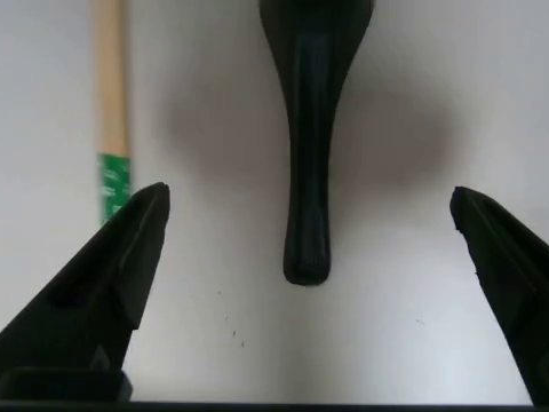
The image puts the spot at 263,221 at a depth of nineteen centimetres.
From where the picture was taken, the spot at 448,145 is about seventeen centimetres away.
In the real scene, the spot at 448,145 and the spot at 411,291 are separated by eight centimetres, point to point.
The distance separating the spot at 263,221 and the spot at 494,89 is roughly thirteen centimetres.
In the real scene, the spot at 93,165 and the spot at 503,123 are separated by twenty centimetres, point to point.
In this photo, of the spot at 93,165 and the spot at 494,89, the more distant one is the spot at 93,165.
